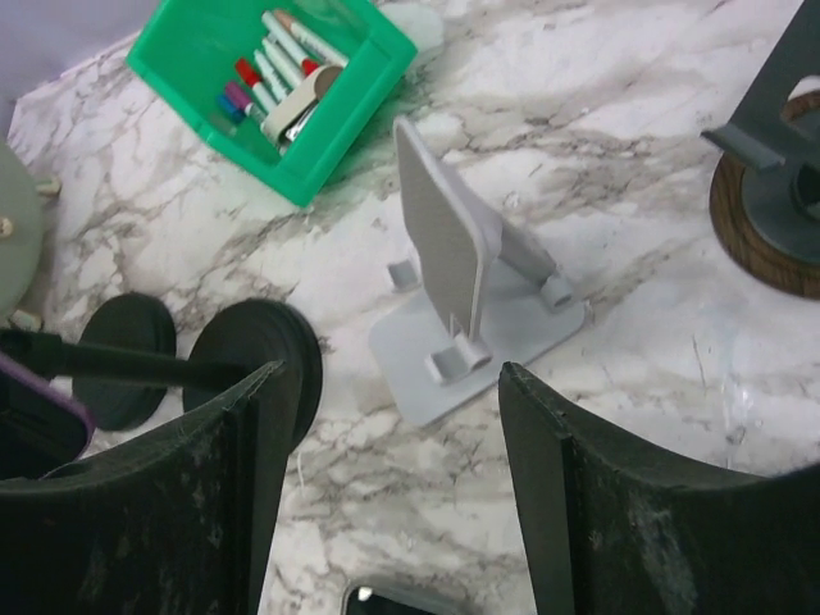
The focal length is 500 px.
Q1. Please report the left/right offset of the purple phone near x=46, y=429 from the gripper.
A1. left: 4.8 inches

